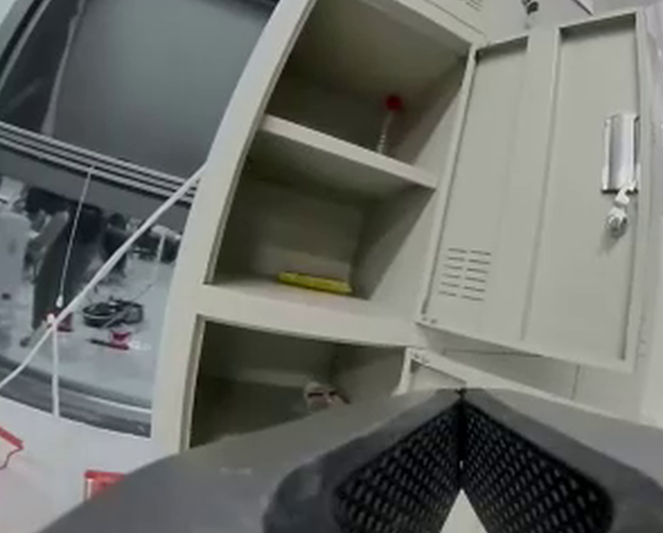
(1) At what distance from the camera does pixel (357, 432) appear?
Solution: It's roughly 3.3 inches from the lens.
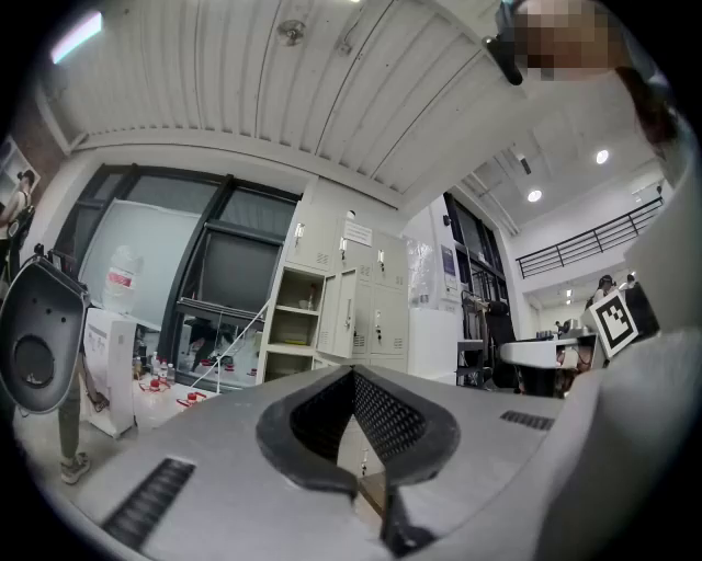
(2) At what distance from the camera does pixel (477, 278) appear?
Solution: It's roughly 132.1 inches from the lens.
